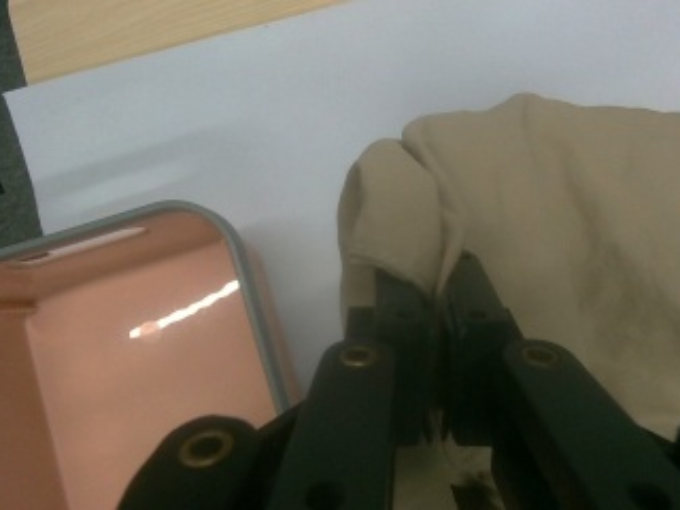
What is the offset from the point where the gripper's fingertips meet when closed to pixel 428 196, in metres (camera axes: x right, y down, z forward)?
(0.003, -0.022, 0.003)

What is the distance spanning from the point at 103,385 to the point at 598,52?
0.44m

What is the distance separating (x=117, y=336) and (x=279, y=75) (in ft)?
0.73

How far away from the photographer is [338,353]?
7.5 centimetres

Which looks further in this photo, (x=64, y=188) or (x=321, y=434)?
(x=64, y=188)

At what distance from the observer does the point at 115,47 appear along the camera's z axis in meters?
0.38

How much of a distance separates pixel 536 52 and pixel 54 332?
41.0cm

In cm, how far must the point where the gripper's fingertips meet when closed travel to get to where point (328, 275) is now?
22.8

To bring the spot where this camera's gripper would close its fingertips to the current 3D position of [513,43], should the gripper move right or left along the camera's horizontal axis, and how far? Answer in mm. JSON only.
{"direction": "right", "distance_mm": 113}

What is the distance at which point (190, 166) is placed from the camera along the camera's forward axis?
13.81 inches

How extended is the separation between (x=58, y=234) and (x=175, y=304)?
95 millimetres

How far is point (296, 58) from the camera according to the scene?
0.35 m

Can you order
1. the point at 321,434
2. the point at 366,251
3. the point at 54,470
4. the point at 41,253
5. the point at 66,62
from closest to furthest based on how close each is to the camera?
the point at 321,434 → the point at 366,251 → the point at 41,253 → the point at 54,470 → the point at 66,62

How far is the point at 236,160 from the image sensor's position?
0.35m

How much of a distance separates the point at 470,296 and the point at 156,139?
1.068 ft

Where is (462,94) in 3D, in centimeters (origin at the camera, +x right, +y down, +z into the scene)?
(9.2, -12.1, 34.0)

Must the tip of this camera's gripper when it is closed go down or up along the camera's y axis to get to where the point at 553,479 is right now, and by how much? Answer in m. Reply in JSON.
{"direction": "down", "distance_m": 0.019}

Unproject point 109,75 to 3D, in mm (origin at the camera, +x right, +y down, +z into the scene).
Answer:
(-171, -134, 357)

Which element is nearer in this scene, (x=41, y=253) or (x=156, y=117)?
(x=41, y=253)

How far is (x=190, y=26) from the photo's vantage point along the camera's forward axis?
0.37 meters

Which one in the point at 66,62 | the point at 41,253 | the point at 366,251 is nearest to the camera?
the point at 366,251

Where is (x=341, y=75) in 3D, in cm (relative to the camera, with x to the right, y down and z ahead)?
(0.2, -13.5, 34.7)

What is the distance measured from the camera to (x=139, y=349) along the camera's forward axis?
342 mm

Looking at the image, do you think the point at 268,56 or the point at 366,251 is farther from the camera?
the point at 268,56

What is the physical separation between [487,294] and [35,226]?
1.21 meters

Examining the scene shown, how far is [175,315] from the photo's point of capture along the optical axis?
0.34 metres

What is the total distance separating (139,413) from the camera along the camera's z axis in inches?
13.35
